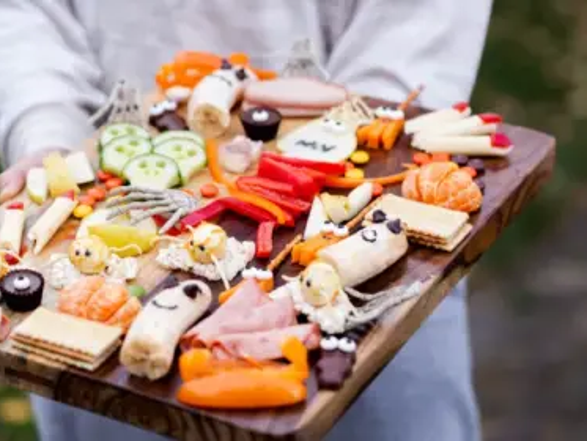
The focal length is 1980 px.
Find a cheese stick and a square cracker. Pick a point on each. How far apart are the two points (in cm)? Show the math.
Cheese stick: pixel (466, 145), depth ≈ 148.1 cm
Square cracker: pixel (66, 334), depth ≈ 125.7 cm
Offset in the image plane ≈ 30.8 cm
Depth offset = 148.1 - 125.7 = 22.4 cm
Total distance = √(offset in the image plane² + depth offset²) = √(30.8² + 22.4²) = 38.1 cm
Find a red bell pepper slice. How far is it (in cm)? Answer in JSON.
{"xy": [309, 163], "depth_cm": 146.0}
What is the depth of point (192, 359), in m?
1.224
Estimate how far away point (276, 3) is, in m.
1.660
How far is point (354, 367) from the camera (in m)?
1.242
